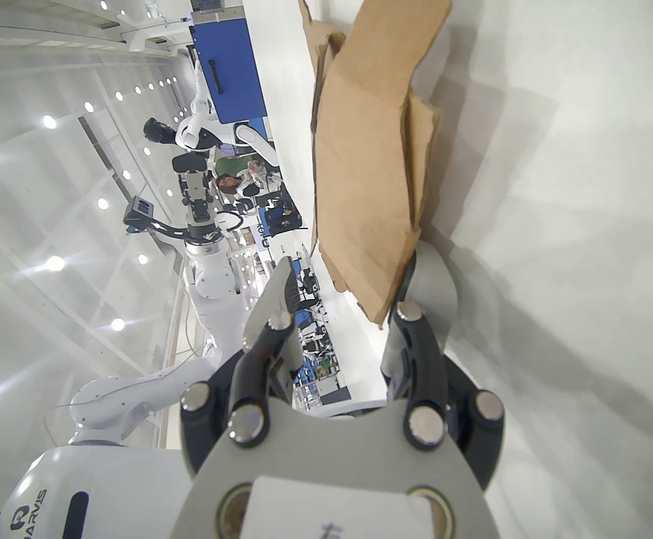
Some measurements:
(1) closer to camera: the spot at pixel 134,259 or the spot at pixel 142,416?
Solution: The spot at pixel 142,416
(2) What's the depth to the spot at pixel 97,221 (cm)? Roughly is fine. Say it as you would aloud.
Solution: Four hundred thirty-eight centimetres
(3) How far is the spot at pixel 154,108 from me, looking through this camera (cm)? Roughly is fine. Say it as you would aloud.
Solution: Five hundred eighty-four centimetres
